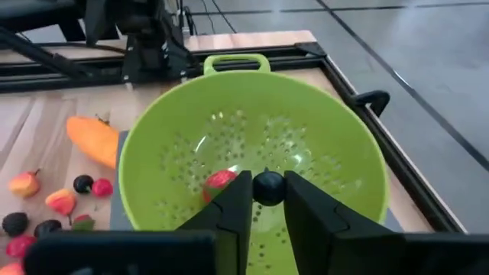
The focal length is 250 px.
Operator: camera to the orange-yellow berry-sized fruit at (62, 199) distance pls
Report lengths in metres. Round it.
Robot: 0.31
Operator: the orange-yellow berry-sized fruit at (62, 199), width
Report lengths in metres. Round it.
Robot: 0.03
